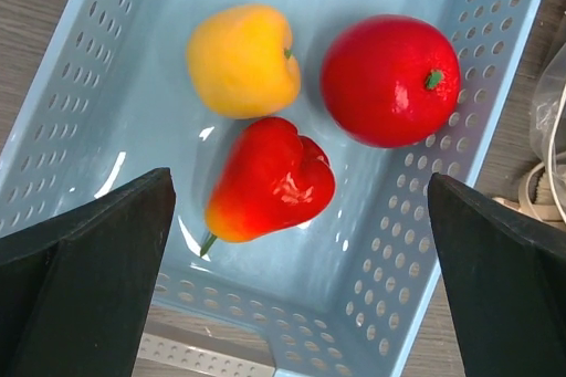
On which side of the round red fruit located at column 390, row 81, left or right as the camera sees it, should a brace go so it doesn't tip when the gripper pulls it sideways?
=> Left.
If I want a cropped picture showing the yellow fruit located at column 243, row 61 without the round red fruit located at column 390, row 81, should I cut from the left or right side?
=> Right.
